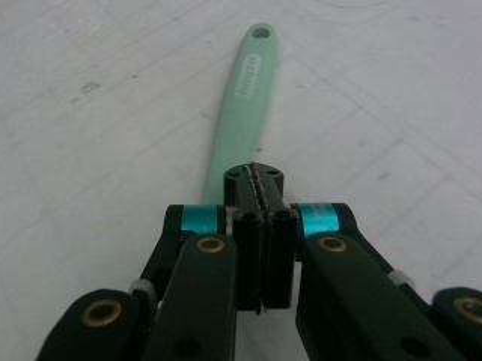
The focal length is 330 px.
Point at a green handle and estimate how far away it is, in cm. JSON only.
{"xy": [246, 95], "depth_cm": 12.9}
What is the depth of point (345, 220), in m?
0.077
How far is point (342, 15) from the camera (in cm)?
14.8
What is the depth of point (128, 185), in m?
0.119
